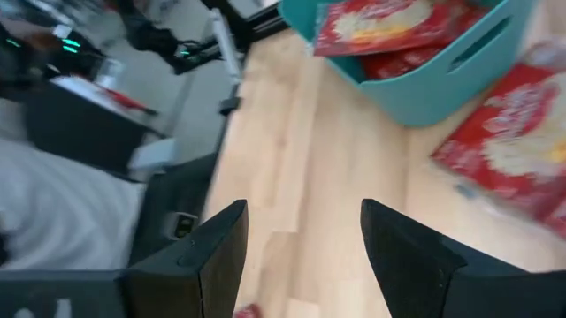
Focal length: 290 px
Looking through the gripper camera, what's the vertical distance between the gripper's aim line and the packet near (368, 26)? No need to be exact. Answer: up 89 mm
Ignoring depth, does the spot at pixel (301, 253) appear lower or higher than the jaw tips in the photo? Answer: lower
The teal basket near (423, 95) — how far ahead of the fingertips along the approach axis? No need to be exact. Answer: 174 mm
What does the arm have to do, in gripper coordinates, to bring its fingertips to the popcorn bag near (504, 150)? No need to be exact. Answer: right 200 mm, then down 28 mm, then forward 157 mm
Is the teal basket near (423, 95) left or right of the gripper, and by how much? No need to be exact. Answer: right 122 mm
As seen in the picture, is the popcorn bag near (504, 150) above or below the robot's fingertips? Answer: above
